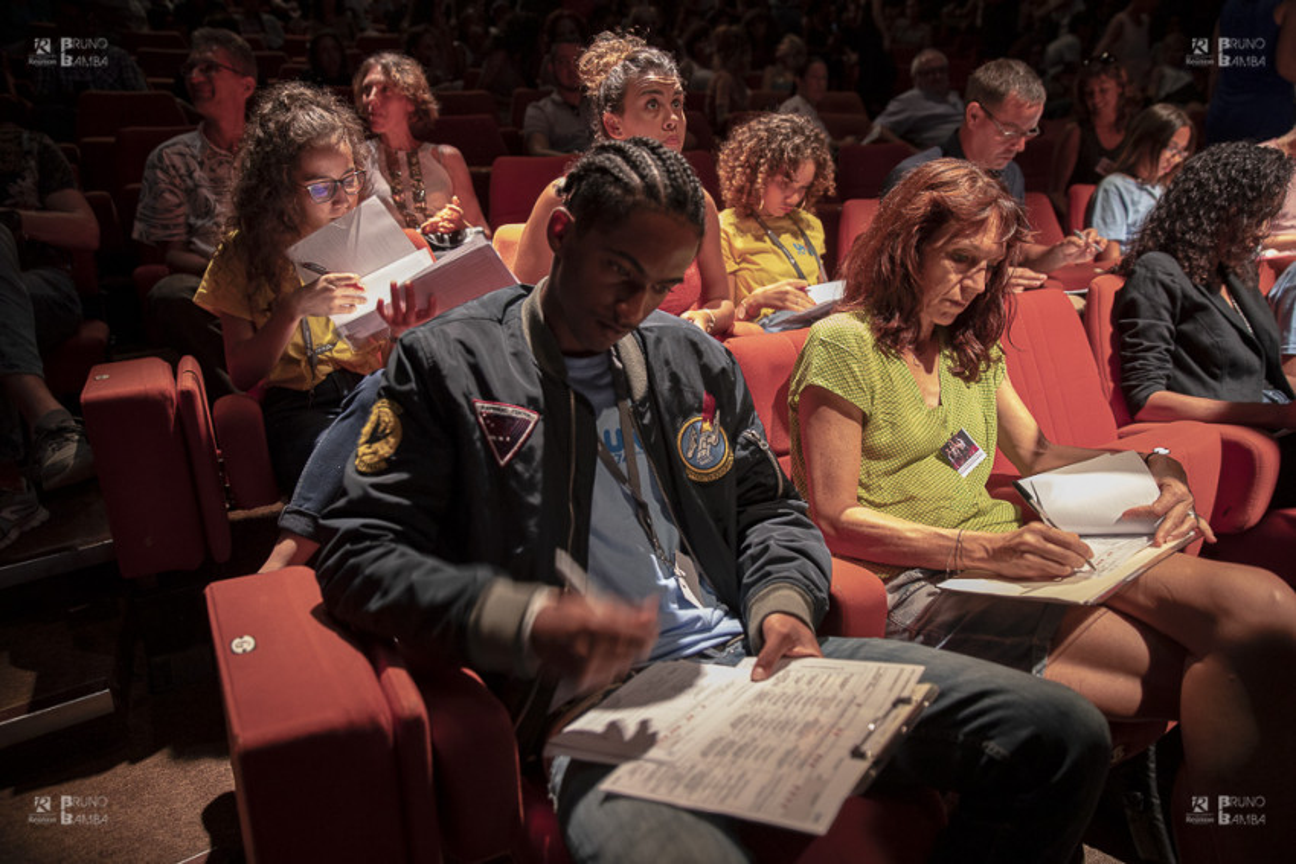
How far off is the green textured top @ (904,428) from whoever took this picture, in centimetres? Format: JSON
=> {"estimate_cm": 149.4}
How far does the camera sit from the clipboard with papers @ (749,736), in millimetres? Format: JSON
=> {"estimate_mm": 1067}
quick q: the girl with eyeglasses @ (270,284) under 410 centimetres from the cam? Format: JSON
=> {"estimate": true}
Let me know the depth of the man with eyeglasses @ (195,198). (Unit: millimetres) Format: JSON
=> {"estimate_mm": 2470}
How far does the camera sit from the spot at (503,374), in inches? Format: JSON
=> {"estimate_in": 47.3}
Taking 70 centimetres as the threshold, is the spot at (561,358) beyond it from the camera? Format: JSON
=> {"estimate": true}
